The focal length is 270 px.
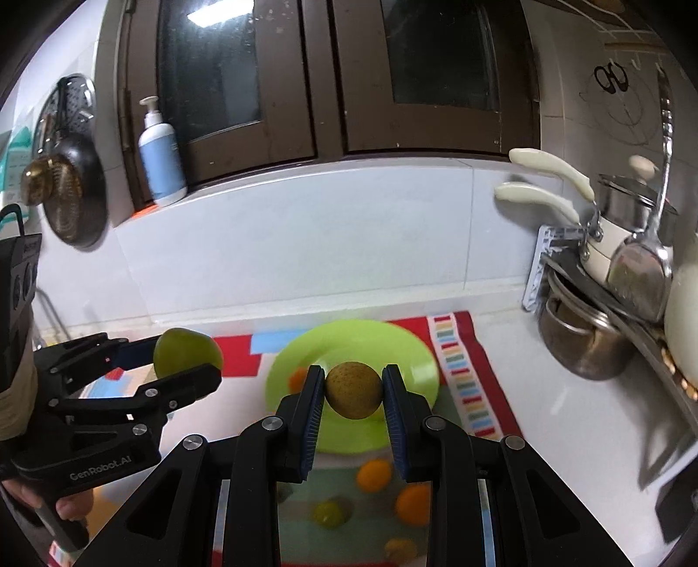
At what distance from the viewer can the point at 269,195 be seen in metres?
0.327

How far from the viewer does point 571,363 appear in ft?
0.946

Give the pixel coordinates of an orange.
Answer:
[298, 377]

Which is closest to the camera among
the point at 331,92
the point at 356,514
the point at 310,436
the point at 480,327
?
the point at 310,436

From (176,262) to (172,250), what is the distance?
0.023m

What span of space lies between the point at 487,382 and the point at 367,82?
45.5 centimetres

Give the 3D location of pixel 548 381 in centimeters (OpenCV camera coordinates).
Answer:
(27.6, 11.5, 29.3)

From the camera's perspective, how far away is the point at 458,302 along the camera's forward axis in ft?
1.372

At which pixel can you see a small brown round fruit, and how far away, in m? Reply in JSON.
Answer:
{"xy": [353, 388], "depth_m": 0.107}

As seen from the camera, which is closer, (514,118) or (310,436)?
(310,436)

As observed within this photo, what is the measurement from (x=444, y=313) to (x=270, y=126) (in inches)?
15.93

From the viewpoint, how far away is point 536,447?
8.69 inches

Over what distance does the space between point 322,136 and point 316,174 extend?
8.5cm

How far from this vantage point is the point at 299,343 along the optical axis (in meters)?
0.389

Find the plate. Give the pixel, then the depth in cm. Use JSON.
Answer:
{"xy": [384, 340], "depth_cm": 38.5}

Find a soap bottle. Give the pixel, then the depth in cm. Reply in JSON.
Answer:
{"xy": [162, 157], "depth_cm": 28.2}

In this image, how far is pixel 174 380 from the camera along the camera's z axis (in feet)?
0.366

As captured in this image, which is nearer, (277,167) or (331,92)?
(331,92)

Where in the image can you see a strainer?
[87,98]

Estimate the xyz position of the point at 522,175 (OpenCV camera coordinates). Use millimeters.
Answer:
(258, -189, 316)

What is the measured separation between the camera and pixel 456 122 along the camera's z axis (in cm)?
33.3

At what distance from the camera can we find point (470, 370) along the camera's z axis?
0.336 m
